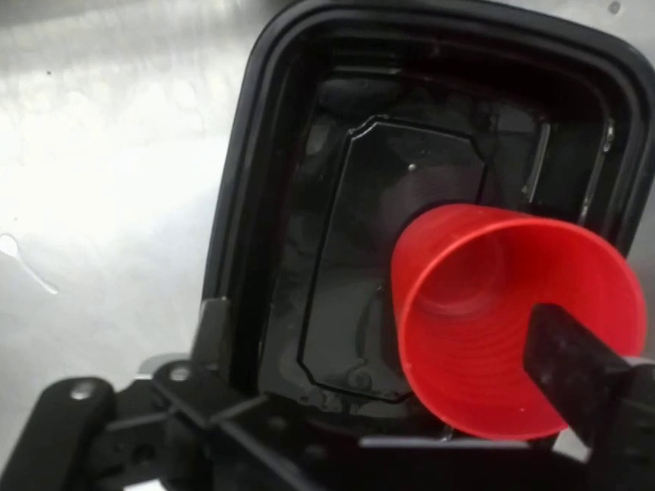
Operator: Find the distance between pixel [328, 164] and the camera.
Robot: 25.7 cm
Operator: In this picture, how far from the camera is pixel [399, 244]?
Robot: 24.7 cm
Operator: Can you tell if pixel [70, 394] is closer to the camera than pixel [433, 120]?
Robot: yes
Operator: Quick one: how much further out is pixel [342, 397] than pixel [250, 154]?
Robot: 6.3 cm
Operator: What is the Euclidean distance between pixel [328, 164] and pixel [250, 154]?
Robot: 4.5 cm
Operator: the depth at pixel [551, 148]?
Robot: 24.3 cm
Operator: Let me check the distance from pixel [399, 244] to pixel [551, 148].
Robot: 7.5 cm
